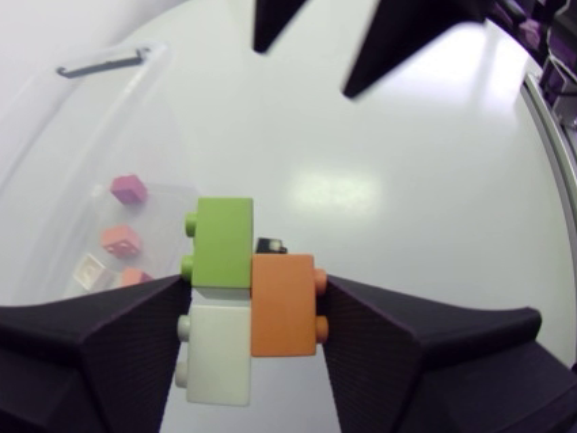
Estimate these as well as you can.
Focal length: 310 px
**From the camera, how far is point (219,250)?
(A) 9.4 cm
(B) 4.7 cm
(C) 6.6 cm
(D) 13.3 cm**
A

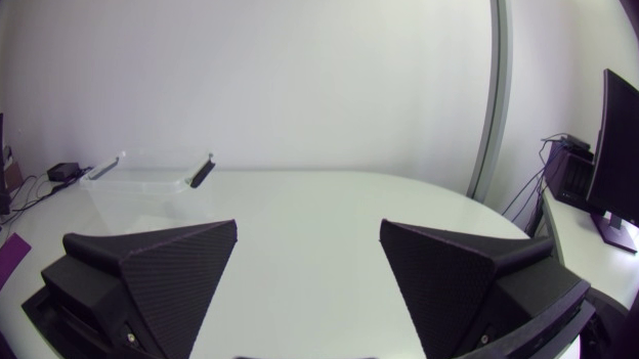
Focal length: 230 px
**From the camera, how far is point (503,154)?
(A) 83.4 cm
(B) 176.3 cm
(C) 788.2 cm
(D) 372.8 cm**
A

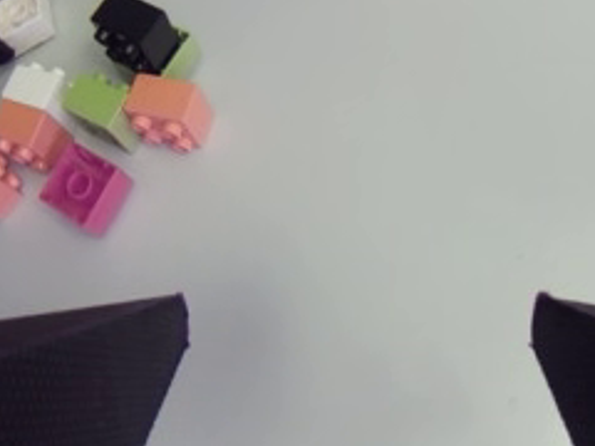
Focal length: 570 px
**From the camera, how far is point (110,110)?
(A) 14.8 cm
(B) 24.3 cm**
B

